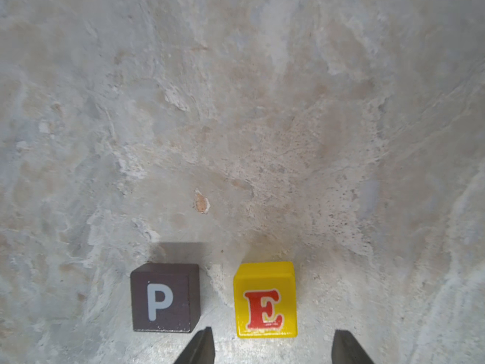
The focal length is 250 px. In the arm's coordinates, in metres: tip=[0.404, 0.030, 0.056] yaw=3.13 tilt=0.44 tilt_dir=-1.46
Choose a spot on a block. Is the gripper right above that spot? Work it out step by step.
Block: at (264, 281)
Where the gripper would land: (276, 313)
Gap right in the image ≈ -0.005 m
Gap up in the image ≈ 0.014 m
Image right, in the arm's axes = (cos(yaw), sin(yaw)) = (cos(3.13), sin(3.13)) = (-1.000, 0.012)
Image up, in the arm's axes = (-sin(yaw), cos(yaw)) = (-0.012, -1.000)
Move = gap right · image right + gap up · image up = -0.005 · (-1.000, 0.012) + 0.014 · (-0.012, -1.000) = (0.005, -0.014) m
Goal = tip + move = (0.404, 0.030) + (0.005, -0.014) = (0.409, 0.016) m
Distance to move = √(0.005² + (-0.014)²) = 0.015 m
Lined up (within 0.02 m)? 0.015 < 0.02, so yes
